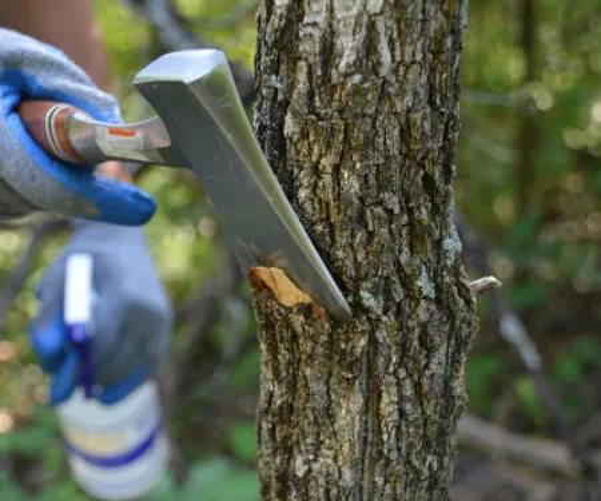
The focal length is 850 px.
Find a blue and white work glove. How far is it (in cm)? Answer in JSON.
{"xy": [111, 314], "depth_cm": 69.1}
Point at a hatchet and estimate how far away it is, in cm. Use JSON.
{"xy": [209, 154], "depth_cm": 34.3}
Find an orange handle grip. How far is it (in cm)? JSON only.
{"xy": [50, 127], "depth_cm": 40.5}
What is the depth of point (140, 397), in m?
0.865
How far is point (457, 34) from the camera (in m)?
0.351
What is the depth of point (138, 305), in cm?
69.8
